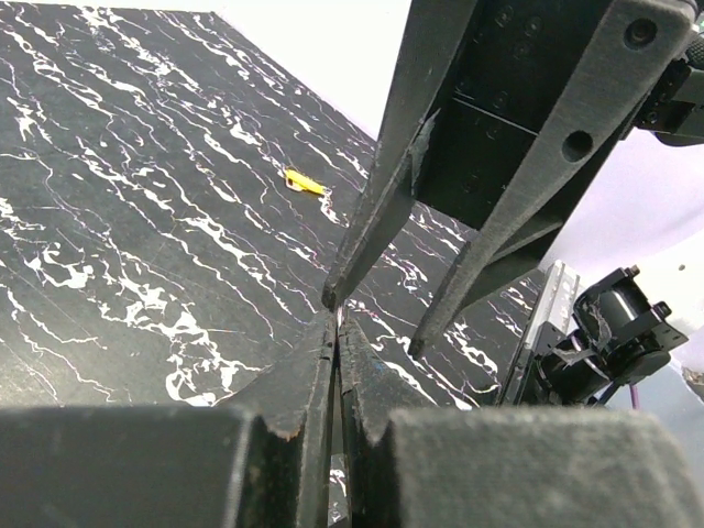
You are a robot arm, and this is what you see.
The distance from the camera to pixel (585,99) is 139 millimeters.
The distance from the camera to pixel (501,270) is 185 millimeters.
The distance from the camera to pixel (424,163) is 181 millimeters.
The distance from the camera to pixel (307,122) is 696 millimeters.
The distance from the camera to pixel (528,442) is 32 millimeters.
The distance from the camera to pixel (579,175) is 164 millimeters.
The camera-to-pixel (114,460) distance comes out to 30 millimeters.
